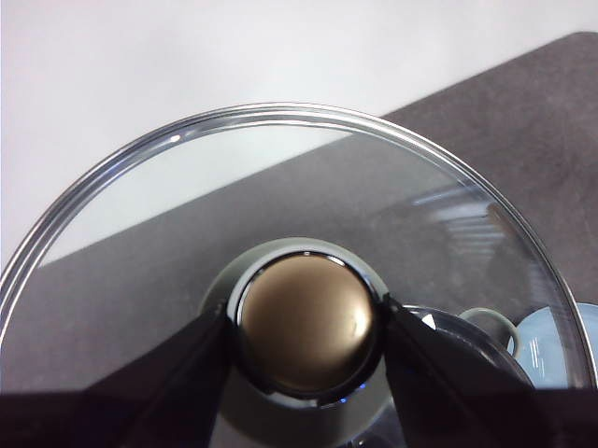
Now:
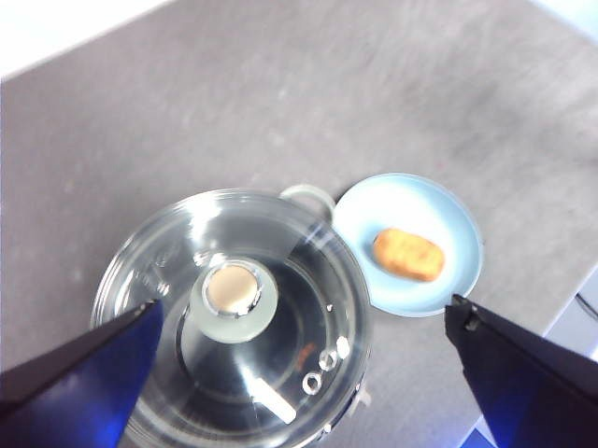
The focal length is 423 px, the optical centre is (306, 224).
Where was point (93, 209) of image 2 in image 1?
hidden
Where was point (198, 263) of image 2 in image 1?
hidden
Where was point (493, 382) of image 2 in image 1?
on the gripper
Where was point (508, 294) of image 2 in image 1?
out of view
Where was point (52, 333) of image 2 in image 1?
hidden
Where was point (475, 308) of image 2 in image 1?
on the gripper
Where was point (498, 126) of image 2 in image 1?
out of view
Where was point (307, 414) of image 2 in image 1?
out of view
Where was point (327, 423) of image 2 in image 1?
out of view
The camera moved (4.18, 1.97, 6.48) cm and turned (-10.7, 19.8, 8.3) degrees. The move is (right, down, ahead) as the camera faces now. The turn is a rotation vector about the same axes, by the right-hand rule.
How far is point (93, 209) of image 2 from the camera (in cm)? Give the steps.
Match in image 1: hidden, so can't triangulate
Estimated depth ≈ 56.5 cm
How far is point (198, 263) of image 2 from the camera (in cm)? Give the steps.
Match in image 1: hidden, so can't triangulate
Estimated depth ≈ 44.5 cm
